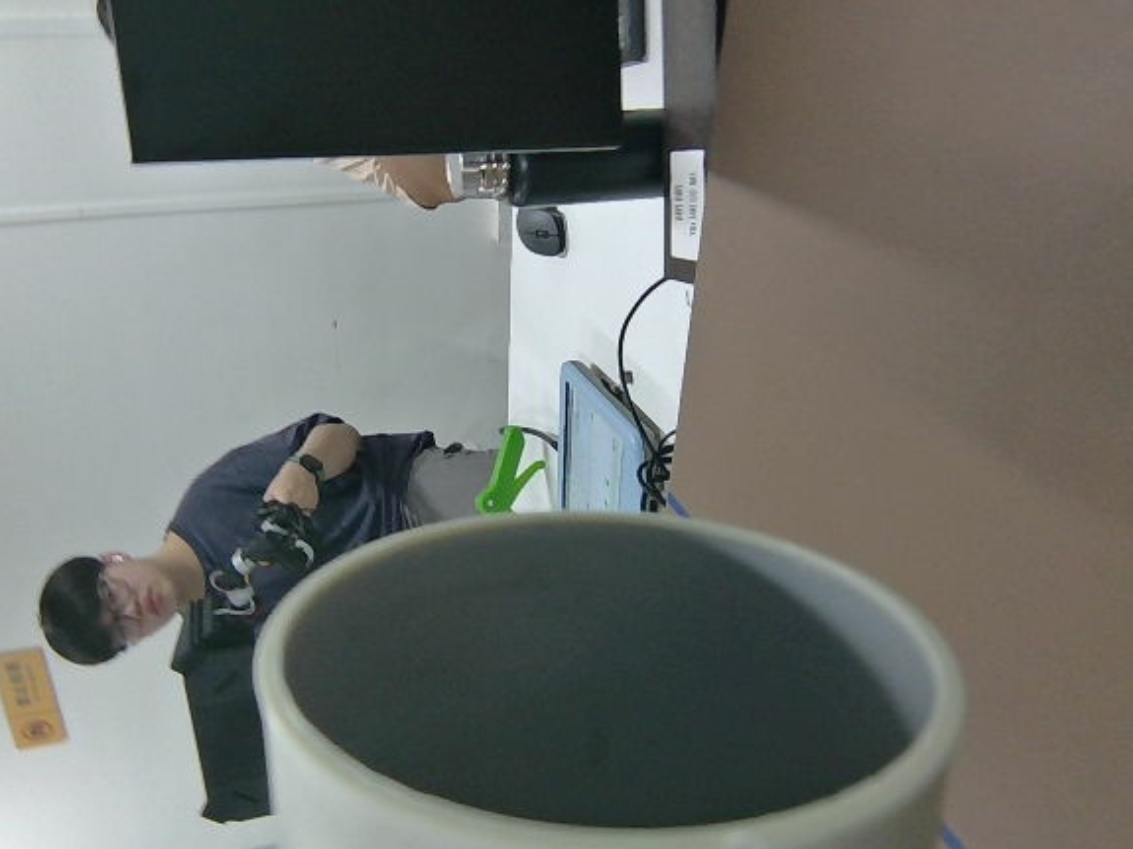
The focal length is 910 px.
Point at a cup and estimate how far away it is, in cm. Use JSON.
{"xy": [534, 706], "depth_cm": 15.1}
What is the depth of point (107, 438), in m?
2.475
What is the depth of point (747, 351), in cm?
56.9
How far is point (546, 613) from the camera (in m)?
0.151
